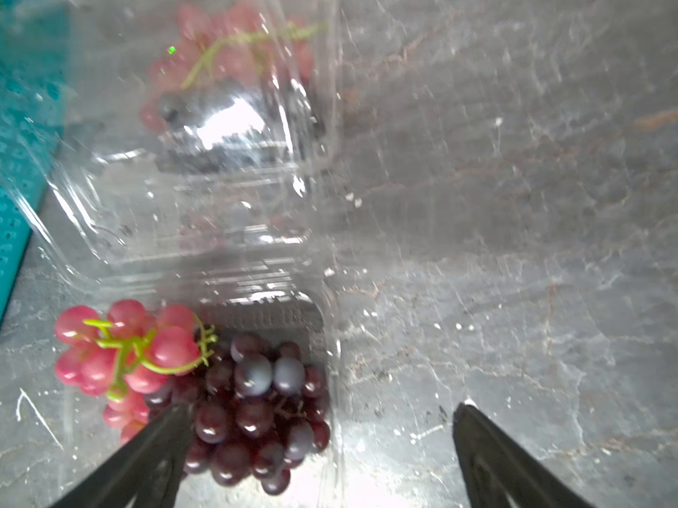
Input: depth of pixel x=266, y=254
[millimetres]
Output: 213mm
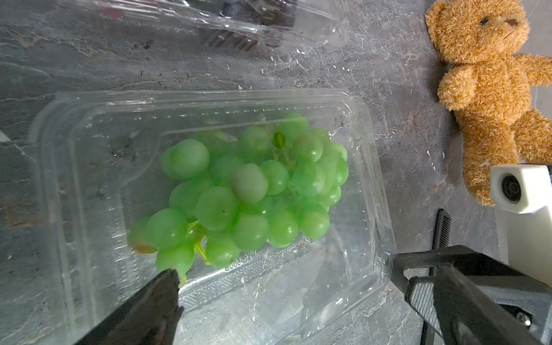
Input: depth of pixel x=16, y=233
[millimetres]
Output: 141mm
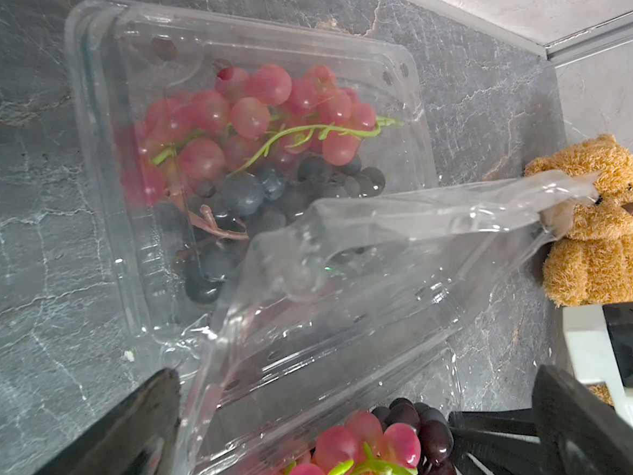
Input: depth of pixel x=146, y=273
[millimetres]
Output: 187mm
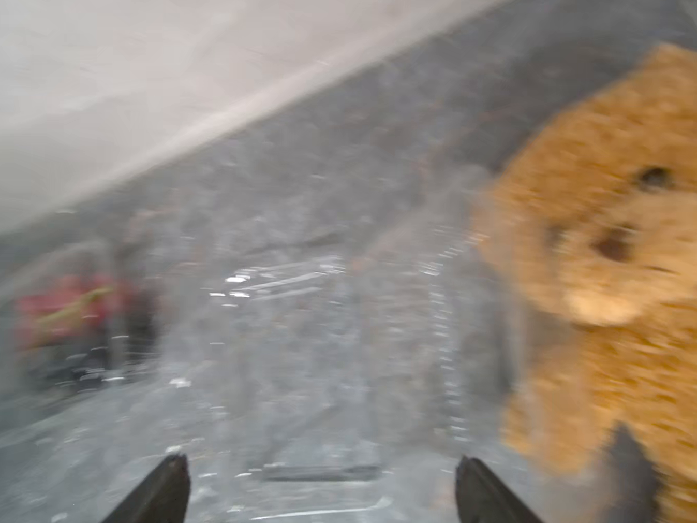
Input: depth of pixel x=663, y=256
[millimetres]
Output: 156mm
